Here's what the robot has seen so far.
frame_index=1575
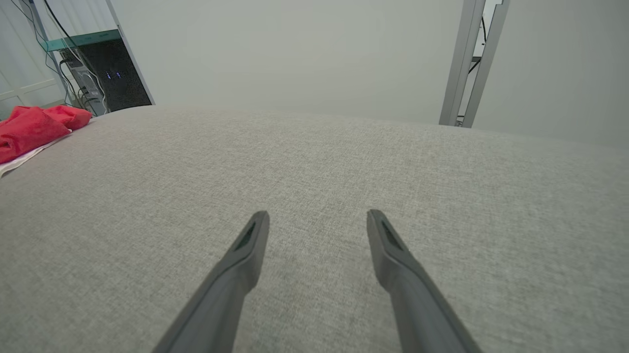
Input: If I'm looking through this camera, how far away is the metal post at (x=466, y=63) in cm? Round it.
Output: 45 centimetres
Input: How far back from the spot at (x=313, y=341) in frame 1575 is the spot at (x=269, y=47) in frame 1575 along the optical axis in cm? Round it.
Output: 49 centimetres
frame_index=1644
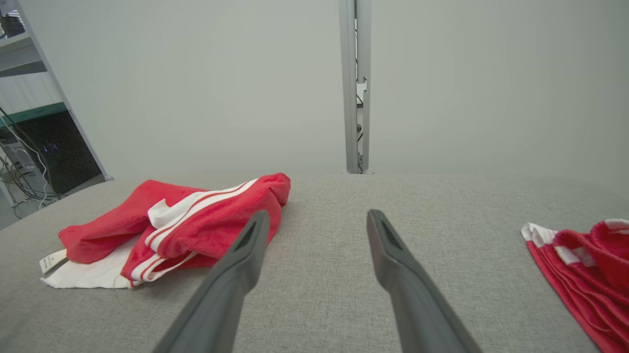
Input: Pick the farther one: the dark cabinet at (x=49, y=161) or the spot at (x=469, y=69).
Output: the dark cabinet at (x=49, y=161)
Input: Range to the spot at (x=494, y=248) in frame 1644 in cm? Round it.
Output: 24 centimetres
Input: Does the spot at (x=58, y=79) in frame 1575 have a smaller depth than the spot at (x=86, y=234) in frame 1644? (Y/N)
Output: N
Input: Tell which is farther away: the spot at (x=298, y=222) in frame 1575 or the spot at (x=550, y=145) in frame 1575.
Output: the spot at (x=550, y=145) in frame 1575
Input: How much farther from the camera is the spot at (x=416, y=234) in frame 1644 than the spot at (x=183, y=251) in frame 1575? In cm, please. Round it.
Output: 14 centimetres
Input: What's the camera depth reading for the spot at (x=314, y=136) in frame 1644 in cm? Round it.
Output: 71 centimetres
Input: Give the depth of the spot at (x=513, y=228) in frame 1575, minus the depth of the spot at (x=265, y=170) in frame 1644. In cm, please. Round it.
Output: -66 centimetres
